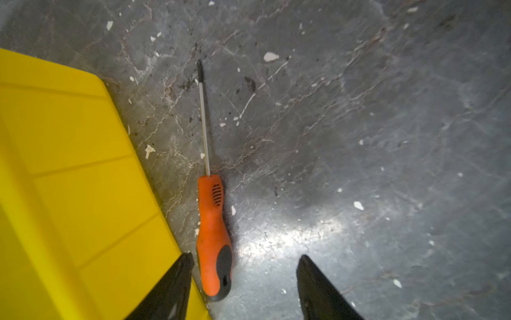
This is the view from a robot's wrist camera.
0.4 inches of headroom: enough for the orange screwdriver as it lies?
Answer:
Nope.
